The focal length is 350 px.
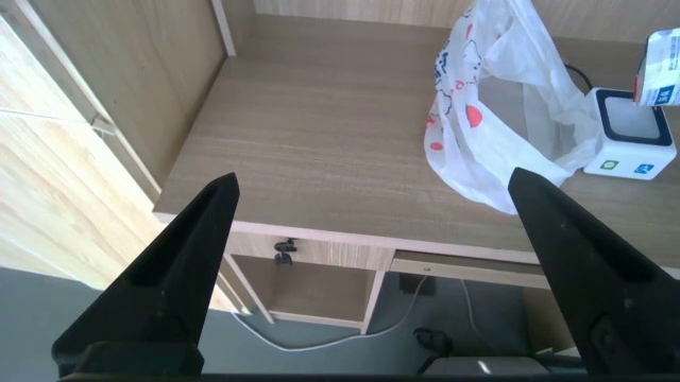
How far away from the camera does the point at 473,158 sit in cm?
43.8

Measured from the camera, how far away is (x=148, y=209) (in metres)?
0.514

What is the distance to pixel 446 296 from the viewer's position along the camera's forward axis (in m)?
1.094

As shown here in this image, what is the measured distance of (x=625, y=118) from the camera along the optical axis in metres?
0.469

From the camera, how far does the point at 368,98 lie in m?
0.566

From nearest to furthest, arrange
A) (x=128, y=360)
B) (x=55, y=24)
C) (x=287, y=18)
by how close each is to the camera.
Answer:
(x=128, y=360), (x=55, y=24), (x=287, y=18)

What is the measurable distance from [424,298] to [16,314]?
1.239 metres

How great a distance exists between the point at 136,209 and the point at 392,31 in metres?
0.546

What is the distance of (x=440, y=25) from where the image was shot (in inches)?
26.54

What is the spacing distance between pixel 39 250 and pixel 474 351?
3.705ft

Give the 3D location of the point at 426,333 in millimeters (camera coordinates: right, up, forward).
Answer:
(251, -396, 1032)

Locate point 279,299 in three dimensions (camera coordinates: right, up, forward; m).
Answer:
(-0.165, -0.277, 0.963)

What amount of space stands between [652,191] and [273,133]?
532 millimetres

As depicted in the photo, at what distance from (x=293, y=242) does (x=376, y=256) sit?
0.124m

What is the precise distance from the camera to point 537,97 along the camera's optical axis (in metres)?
0.549

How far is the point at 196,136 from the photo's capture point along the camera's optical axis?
50.5 cm

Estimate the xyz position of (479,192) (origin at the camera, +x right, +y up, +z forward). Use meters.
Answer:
(0.166, 0.007, 0.421)

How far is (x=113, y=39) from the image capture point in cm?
36.9

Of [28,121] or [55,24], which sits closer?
[55,24]

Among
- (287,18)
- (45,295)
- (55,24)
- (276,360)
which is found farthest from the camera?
(45,295)

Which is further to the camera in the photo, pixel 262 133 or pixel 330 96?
pixel 330 96

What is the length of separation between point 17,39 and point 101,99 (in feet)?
0.274

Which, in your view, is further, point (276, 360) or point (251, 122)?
point (276, 360)
